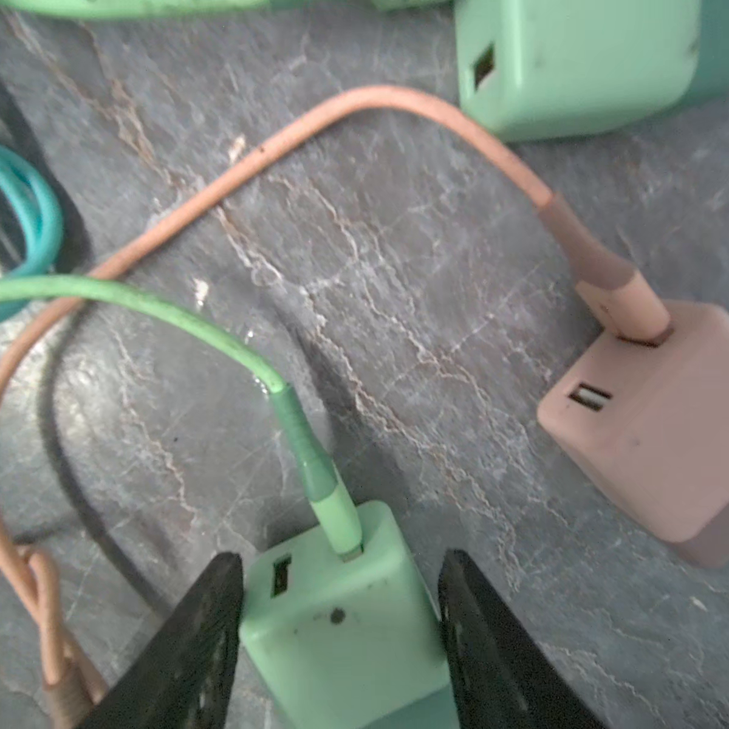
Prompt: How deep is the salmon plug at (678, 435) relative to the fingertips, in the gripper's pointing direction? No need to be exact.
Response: 1 cm

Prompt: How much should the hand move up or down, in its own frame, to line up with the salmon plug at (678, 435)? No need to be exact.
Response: 3 cm up

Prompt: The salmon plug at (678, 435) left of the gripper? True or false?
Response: false

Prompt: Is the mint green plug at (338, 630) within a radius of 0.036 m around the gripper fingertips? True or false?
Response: true

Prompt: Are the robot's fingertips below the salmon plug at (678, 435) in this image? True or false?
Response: true

